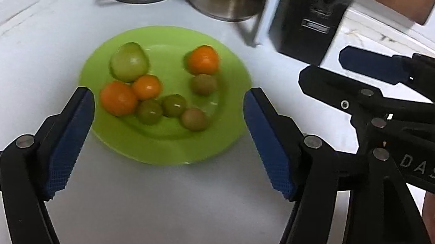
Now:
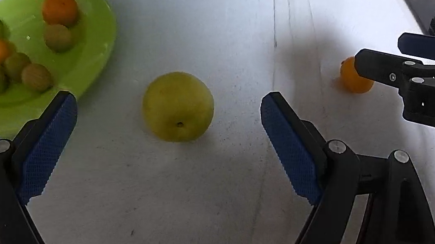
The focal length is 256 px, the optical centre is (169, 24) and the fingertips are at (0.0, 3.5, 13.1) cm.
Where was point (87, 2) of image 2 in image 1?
[225, 59]
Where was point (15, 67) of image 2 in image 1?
[175, 106]
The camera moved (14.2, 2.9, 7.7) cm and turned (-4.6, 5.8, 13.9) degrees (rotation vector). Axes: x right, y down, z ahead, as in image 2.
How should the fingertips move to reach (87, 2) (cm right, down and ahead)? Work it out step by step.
Same point in image 1: (225, 59)
Lens distortion: small
With the camera's turn undone = (225, 59) rotated by (4.6, -5.8, -13.9) degrees = (202, 27)
Disparity in x = 202 - 87 = 115 px
Pixels from centre = 202 - 169 = 33 px
Depth = (focal length * move right - pixels from centre * move ahead) / disparity = (256 * 14.2 - 33 * 7.7) / 115 = (3635.2 - 254.1) / 115 = 3381.1 / 115 = 29.4 cm
Right of the camera ≈ -9.8 cm
Down from the camera ≈ -2.6 cm
From the fingertips = (right, down, depth) - fingertips = (-9.8, -2.6, 29.4) - (0.0, 3.5, 13.1) = (-9.8, -6.1, 16.3) cm
Would the fingertips close on that exact spot? no
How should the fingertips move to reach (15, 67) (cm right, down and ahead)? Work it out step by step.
Same point in image 1: (175, 106)
Lens distortion: too large to triangulate
Depth by eye ≈ 20.5 cm
Right of the camera ≈ -14.3 cm
Down from the camera ≈ 4.0 cm
From the fingertips = (right, down, depth) - fingertips = (-14.3, 4.0, 20.5) - (0.0, 3.5, 13.1) = (-14.3, 0.5, 7.4) cm
Would the fingertips close on that exact spot? no
